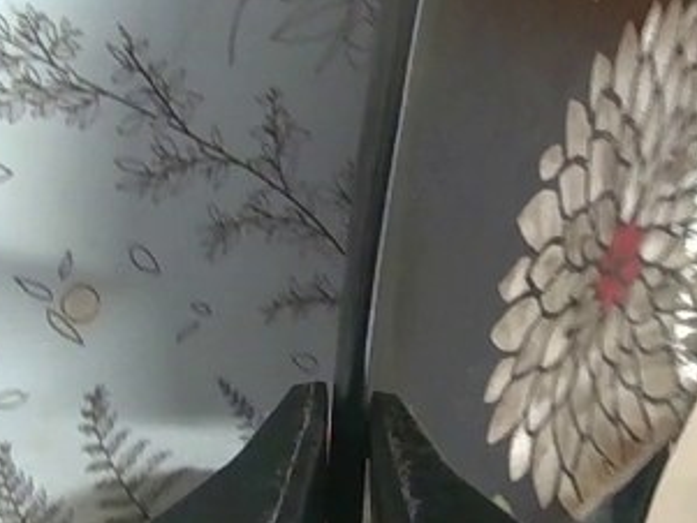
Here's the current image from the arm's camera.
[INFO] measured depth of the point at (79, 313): 165 millimetres.
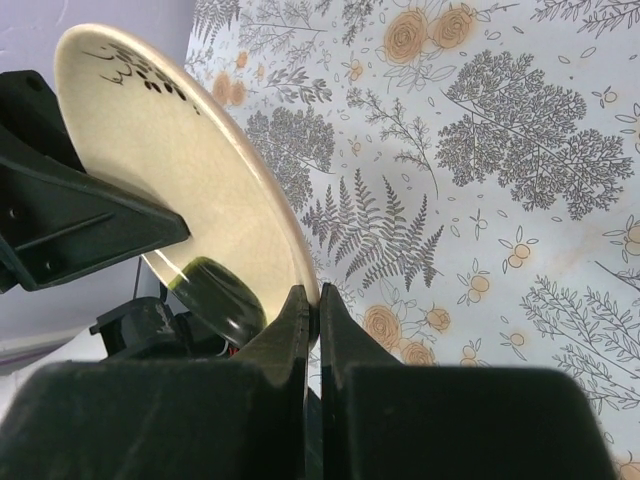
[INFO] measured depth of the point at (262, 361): 78 millimetres.
